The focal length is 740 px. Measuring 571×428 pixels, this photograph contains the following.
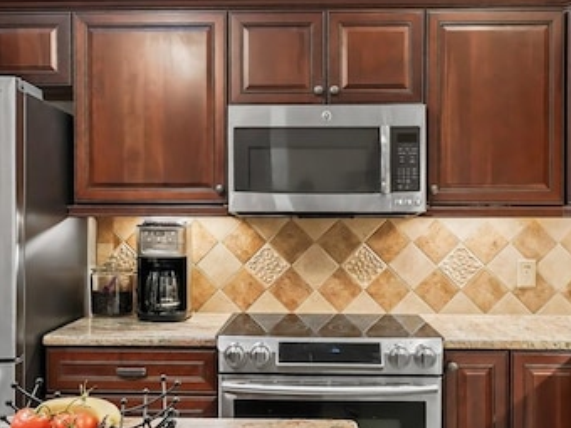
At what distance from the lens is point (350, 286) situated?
3.45m

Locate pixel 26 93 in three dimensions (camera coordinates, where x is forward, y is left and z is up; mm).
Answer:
(2672, 955, 445)

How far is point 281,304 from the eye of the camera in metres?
3.45

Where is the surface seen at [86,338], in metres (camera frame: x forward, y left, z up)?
(2.82, 0.77, -0.48)

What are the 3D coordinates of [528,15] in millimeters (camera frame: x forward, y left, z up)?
(3097, -997, 817)

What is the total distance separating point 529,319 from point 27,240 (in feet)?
7.02

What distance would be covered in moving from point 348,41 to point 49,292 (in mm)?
1609

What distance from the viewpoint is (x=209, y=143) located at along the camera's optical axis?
311 centimetres

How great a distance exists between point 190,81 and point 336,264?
3.54ft

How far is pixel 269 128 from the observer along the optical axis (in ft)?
9.97

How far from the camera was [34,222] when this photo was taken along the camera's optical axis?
9.00 feet

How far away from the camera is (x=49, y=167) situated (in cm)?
290

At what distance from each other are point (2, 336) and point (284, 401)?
1055mm

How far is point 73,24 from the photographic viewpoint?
310 cm

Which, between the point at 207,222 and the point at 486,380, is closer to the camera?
the point at 486,380

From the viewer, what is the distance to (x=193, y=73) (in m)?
3.11

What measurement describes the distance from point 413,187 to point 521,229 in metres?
0.70

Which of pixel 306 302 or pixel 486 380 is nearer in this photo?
pixel 486 380

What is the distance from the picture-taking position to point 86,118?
10.1 feet

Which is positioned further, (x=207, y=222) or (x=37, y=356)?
(x=207, y=222)

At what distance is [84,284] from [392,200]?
1476 millimetres
